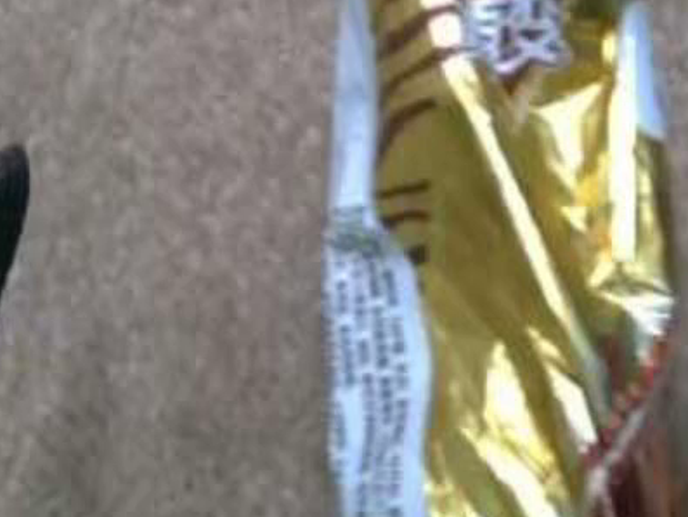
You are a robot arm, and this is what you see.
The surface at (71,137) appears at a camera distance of 17.6 centimeters.
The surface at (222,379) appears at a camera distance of 17.1 centimeters.
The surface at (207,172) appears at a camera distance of 17.7 centimeters.
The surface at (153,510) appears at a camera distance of 16.6 centimeters.
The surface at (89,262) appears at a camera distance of 17.3 centimeters.
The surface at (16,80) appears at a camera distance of 17.7 centimeters.
